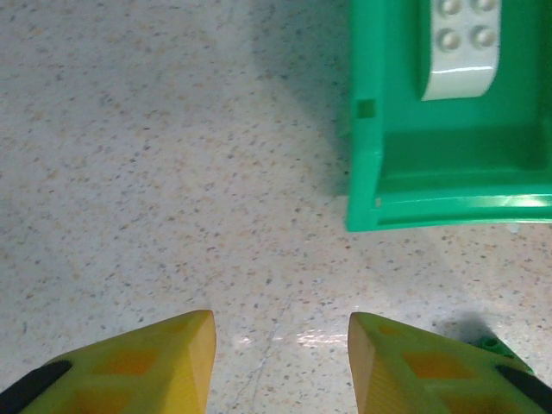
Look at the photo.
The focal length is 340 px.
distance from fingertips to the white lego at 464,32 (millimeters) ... 166
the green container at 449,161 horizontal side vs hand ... right
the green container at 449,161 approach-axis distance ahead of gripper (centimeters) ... 12
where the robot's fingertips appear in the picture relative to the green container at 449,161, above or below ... below
